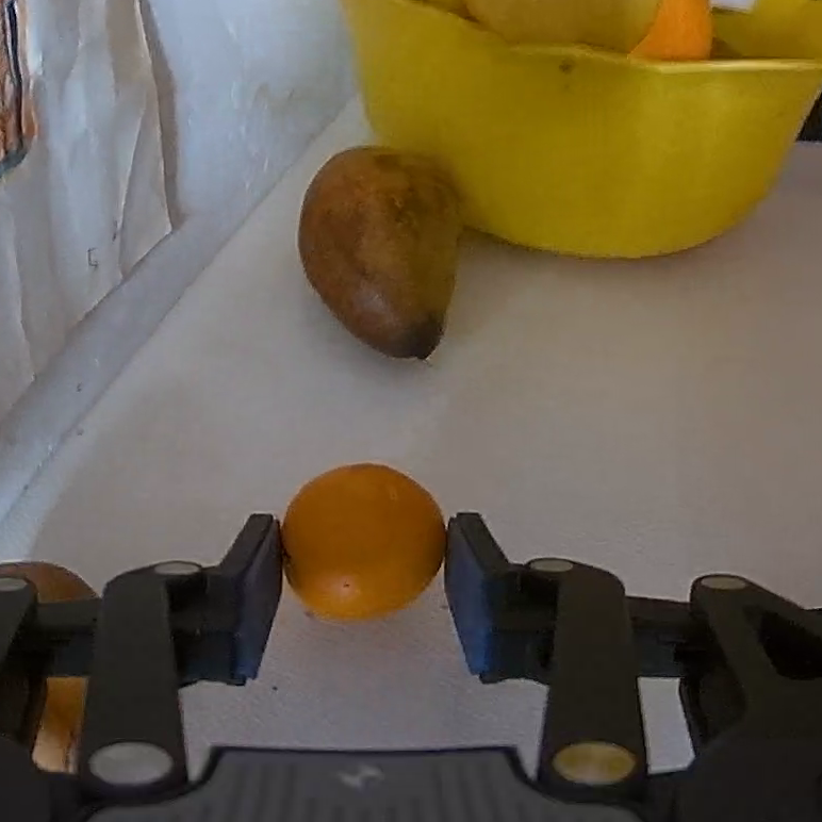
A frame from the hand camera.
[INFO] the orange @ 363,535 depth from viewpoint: 14.9 centimeters.
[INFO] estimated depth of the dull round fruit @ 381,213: 22.5 centimeters.
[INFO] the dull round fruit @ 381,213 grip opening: 4.7 centimeters.
